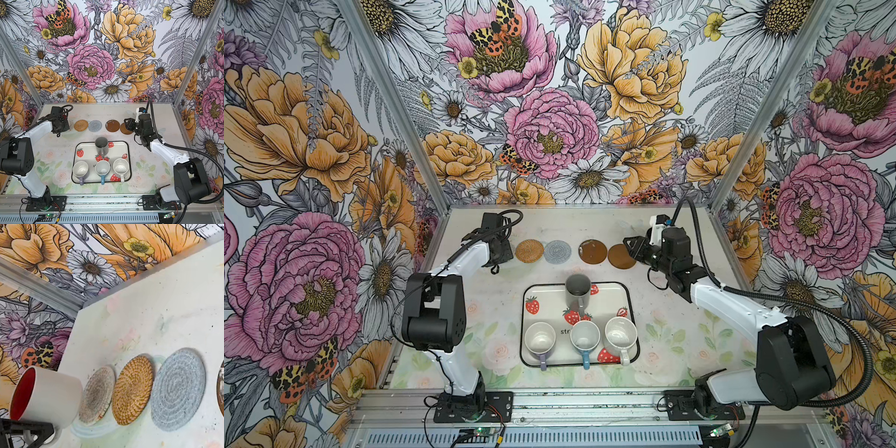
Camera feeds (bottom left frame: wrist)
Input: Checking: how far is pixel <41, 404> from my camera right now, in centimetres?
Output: 46.9 centimetres
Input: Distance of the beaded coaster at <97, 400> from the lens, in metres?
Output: 0.559 metres
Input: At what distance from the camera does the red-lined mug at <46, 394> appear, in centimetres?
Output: 47.0 centimetres
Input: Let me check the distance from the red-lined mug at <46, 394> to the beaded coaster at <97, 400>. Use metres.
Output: 0.117 metres
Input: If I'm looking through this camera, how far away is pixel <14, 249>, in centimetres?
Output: 76.6 centimetres
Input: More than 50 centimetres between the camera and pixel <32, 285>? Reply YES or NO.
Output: YES
